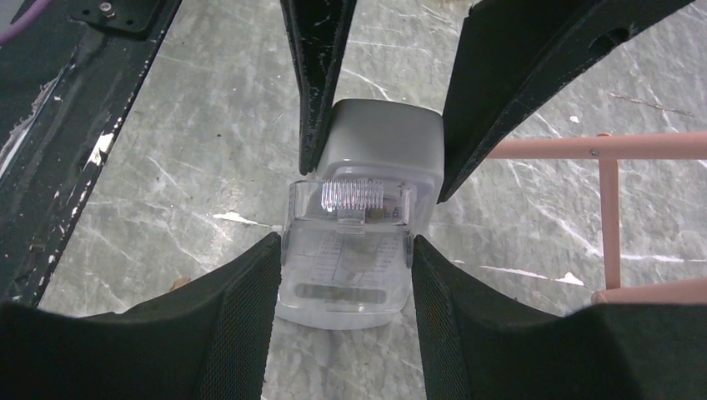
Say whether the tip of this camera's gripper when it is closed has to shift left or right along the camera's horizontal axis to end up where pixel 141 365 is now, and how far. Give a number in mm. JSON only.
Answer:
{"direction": "left", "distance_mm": 28}

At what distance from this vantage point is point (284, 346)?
0.888 ft

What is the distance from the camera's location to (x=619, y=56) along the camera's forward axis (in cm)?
43.3

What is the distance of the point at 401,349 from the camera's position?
0.28 meters

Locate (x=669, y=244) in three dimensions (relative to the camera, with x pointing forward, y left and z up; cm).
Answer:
(35.0, -30.2, -4.5)

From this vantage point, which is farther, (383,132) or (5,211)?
(5,211)

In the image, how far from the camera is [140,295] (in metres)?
0.27

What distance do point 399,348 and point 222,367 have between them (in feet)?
0.72

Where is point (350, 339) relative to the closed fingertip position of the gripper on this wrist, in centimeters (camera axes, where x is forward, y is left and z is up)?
(13.0, 0.2, -9.0)

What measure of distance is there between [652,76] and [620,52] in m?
0.05

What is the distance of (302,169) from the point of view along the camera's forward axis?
0.439ft

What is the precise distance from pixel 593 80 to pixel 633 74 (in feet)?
0.19

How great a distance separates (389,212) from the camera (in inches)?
4.35

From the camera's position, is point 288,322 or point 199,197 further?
point 199,197

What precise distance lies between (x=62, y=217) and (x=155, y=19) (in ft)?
0.68

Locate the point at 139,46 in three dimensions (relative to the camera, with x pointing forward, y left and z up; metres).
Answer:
(0.342, 0.210, 0.145)

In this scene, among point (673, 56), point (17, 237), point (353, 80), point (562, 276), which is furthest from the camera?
point (673, 56)

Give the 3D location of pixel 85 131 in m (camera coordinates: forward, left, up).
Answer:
(0.305, 0.234, 0.057)

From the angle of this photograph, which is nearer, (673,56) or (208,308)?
(208,308)

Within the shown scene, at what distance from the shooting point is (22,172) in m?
0.28

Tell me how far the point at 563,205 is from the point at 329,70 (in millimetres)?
326

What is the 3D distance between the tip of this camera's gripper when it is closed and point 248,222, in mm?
174

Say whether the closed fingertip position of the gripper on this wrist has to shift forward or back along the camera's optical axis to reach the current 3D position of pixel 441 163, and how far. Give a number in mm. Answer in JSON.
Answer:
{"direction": "back", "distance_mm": 30}

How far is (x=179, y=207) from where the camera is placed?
0.971 ft

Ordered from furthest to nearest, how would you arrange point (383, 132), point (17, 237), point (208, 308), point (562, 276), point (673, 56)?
point (673, 56) > point (562, 276) > point (17, 237) > point (383, 132) > point (208, 308)

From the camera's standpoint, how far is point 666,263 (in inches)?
13.49

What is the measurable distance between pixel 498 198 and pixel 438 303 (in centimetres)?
27.2
